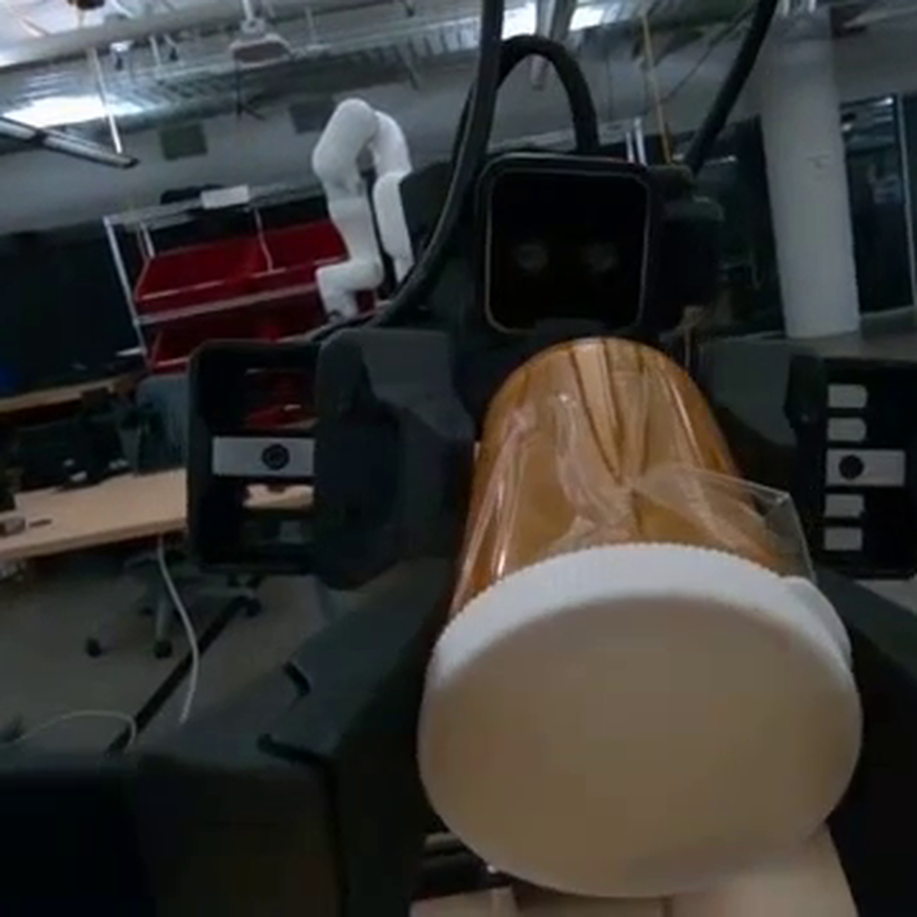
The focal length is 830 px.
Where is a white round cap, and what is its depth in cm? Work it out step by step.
Position in the image: (643, 709)
Opposite edges: (421, 720), (859, 720)
Span in the image = 859 - 421 = 438 px
Physical span ~ 4.0 cm
Depth = focal length * physical span / span in the image = 830 * 4.0 / 438 = 7.6 cm
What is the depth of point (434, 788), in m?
0.078
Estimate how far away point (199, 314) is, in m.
3.766
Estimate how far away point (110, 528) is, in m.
1.781
